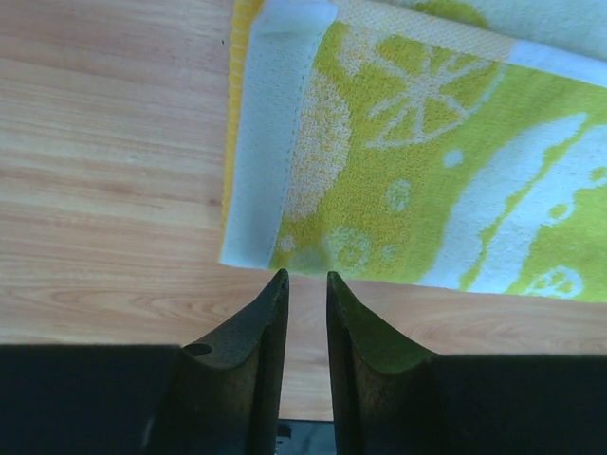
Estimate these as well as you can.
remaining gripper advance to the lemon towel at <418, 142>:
1.3 inches
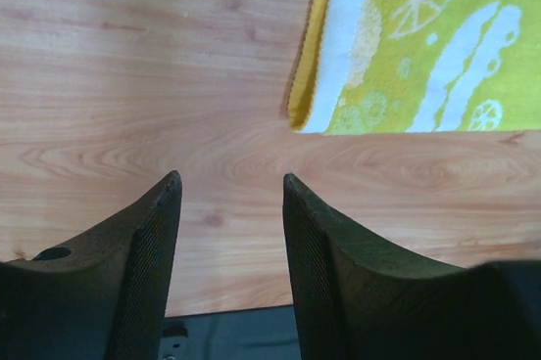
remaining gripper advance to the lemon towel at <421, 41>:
4.2 inches
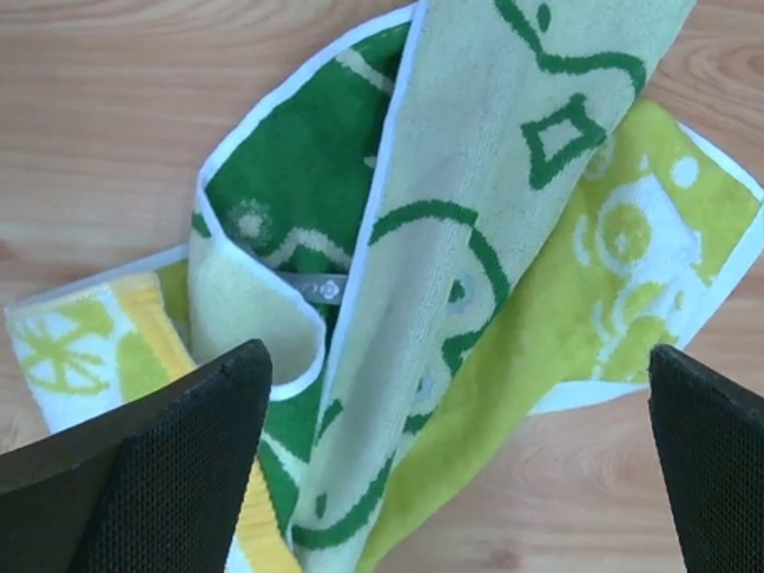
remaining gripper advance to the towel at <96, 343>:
2.3 inches
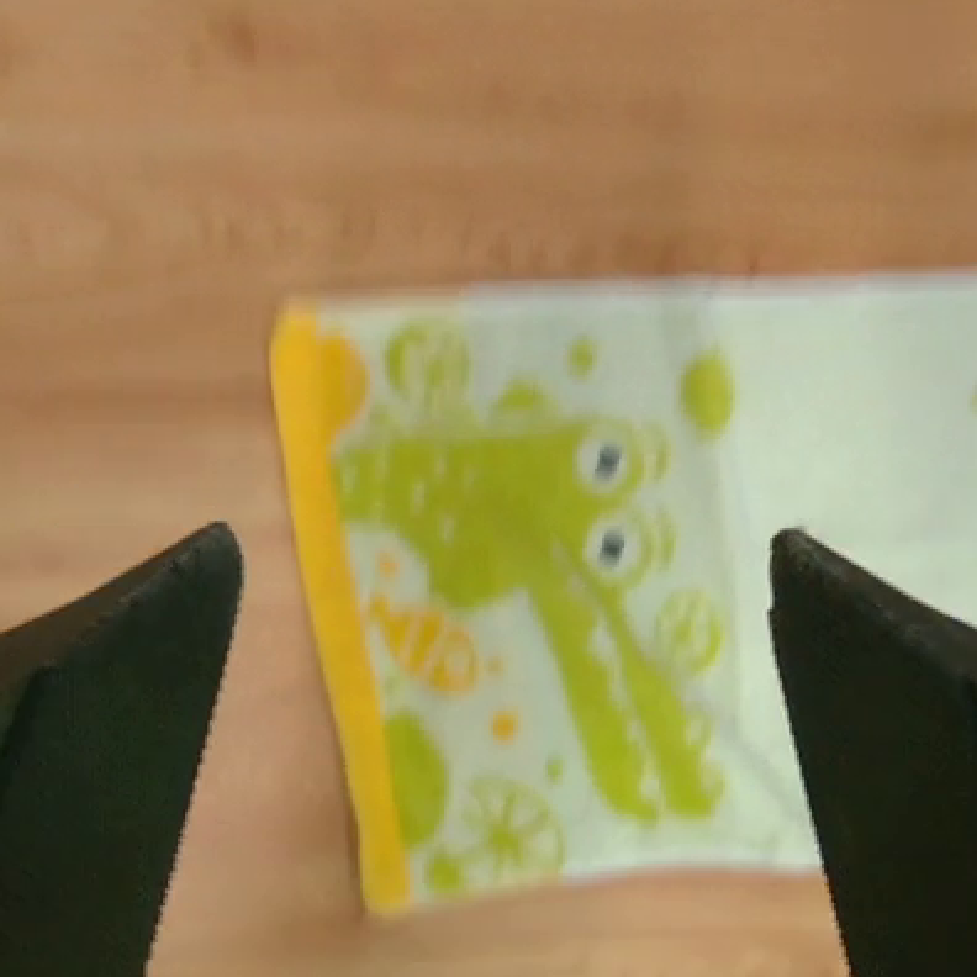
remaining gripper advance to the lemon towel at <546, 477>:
6.1 inches
